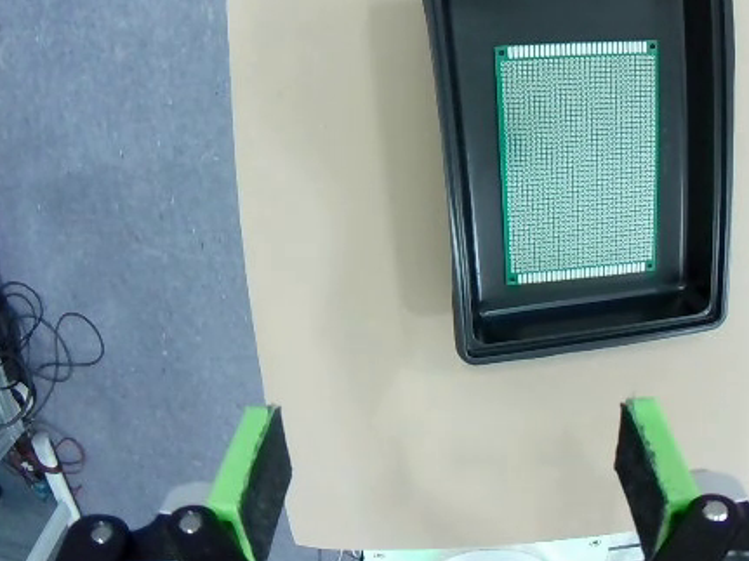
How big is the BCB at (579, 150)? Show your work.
Real size ~ 11.9 cm
Edge pixels: (576, 42), (583, 278)
Size in the image = sqrt((583 - 576)**2 + (278 - 42)**2) = 236 px
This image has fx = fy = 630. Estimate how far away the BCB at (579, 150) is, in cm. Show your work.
Depth = focal length * real size / size in the image = 630 * 11.9 / 236 = 31.8 cm
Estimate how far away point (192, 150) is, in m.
1.155
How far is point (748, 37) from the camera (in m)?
0.286
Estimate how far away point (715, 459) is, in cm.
36.8
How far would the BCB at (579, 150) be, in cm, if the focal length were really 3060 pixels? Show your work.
Depth = focal length * real size / size in the image = 3060 * 11.9 / 236 = 154.3 cm
